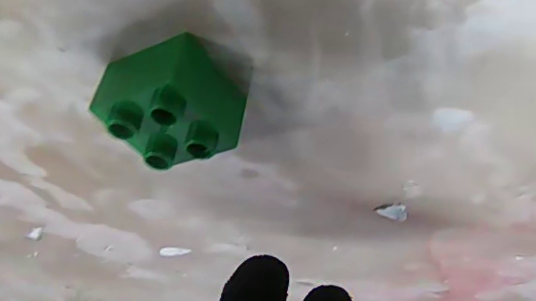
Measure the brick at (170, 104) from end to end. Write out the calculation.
Actual size: about 4.1 cm
Edges: (107, 131), (234, 79)
Size in pixels = sqrt((234 - 107)^2 + (131 - 79)^2) = 137 px
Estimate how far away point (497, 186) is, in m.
0.194
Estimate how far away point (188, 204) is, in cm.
23.0
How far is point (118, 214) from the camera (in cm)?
24.6
